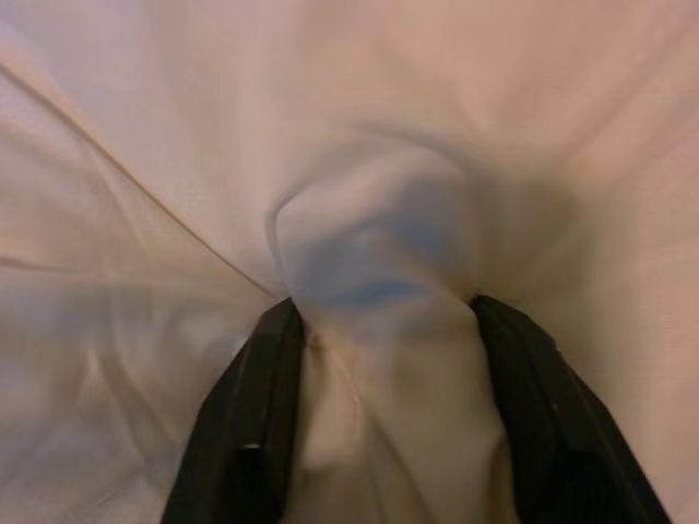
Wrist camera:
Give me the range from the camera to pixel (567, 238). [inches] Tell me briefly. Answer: 4.0 inches from the camera.
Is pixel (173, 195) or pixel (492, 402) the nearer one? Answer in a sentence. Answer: I'd say pixel (492, 402).
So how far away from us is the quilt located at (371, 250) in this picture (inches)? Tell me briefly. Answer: Close to 3.6 inches.
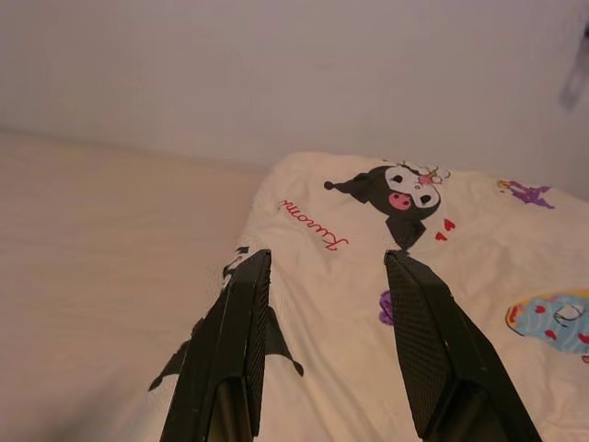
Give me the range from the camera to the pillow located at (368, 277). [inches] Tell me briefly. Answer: 21.6 inches from the camera.
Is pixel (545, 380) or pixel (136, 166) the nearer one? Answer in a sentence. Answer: I'd say pixel (545, 380).
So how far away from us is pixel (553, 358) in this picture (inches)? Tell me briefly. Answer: Close to 16.8 inches.
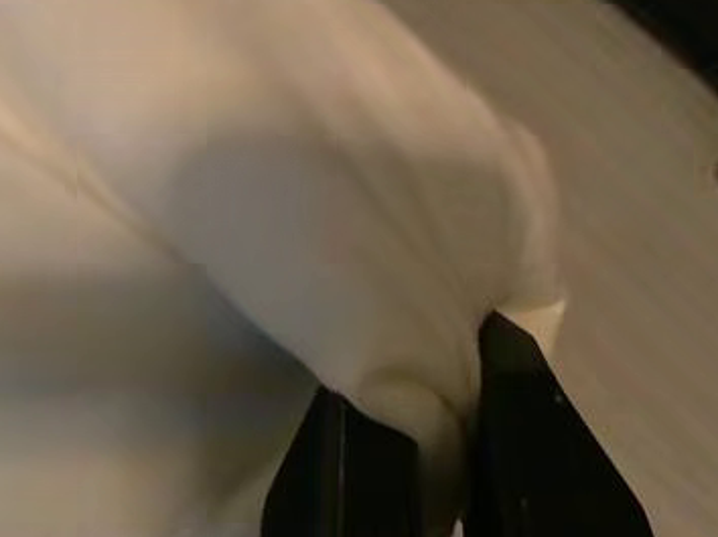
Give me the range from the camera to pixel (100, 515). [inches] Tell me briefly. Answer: 3.9 inches from the camera.
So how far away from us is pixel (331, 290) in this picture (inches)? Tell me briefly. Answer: Close to 3.3 inches.
